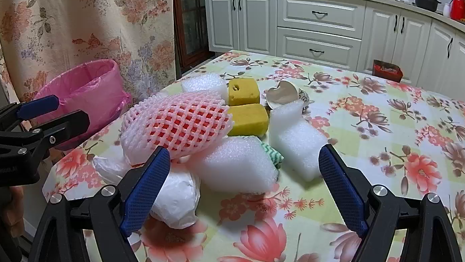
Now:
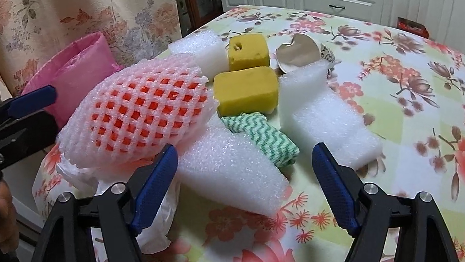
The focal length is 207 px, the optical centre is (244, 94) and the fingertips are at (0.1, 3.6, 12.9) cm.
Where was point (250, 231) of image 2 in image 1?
[252, 212]
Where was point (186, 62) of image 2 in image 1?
[214, 96]
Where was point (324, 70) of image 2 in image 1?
[301, 107]
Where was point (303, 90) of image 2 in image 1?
[286, 119]
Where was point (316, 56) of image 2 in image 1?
[295, 97]
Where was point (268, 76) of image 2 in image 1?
[261, 110]
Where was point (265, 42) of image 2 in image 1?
[256, 85]
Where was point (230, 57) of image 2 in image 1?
[231, 96]
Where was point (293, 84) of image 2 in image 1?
[280, 115]
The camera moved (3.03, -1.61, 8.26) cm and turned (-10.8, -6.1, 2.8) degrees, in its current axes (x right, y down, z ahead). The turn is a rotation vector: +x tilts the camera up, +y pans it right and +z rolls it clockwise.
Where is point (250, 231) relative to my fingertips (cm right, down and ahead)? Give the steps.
In image 1: (252, 212)
Lens distortion: noticeable, but triangulation still works here
With the camera's turn undone = (252, 212) rotated by (10.8, 6.1, -2.8) degrees = (277, 165)
Parallax in y = 165 - 231 = -66 px
Pixels from centre = 165 - 94 = 71 px
Depth = (focal length · move down - pixels from centre · move ahead) / parallax = (207 · (-1.61) - 71 · 8.26) / (-66) = (-333.27 - 586.46) / (-66) = -919.73 / (-66) = 13.9 cm
Right of the camera ≈ 0.4 cm
Down from the camera ≈ 10.9 cm
Offset = (right, down, depth) - fingertips = (0.4, 10.9, 13.9) - (0.1, 3.6, 12.9) = (0.3, 7.3, 1.0) cm
Would closing now pinch that exact spot? no
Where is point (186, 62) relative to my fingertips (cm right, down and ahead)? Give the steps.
In image 1: (214, 96)
Lens distortion: small
With the camera's turn undone = (214, 96) rotated by (10.8, 6.1, -2.8) degrees = (235, 58)
Parallax in x = 235 - 186 = 49 px
Pixels from centre = 235 - 244 = -9 px
Depth = (focal length · move right - pixels from centre · move ahead) / parallax = (207 · 3.03 - (-9) · 8.26) / 49 = (627.21 - (-74.34)) / 49 = 701.55 / 49 = 14.3 cm
Right of the camera ≈ -4.2 cm
Down from the camera ≈ -2.2 cm
Offset = (right, down, depth) - fingertips = (-4.2, -2.2, 14.3) - (0.1, 3.6, 12.9) = (-4.3, -5.8, 1.4) cm
Would closing now pinch that exact spot? no
